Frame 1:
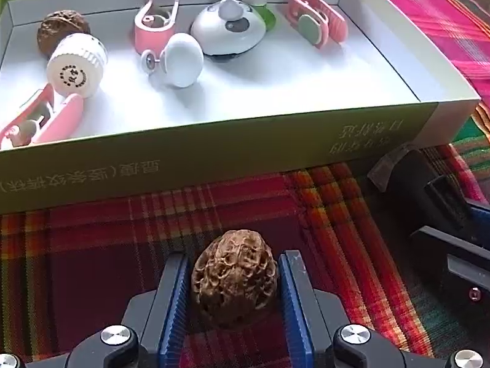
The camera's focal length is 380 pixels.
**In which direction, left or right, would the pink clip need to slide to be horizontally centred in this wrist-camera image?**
Right

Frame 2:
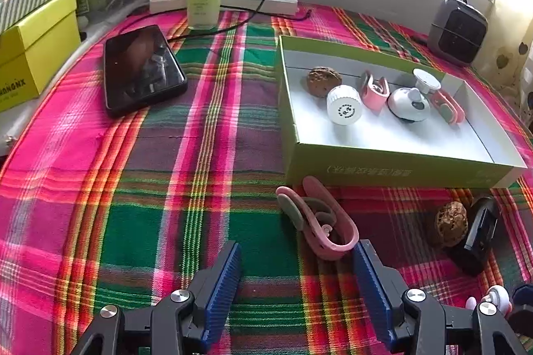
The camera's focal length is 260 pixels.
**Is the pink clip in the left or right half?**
Right

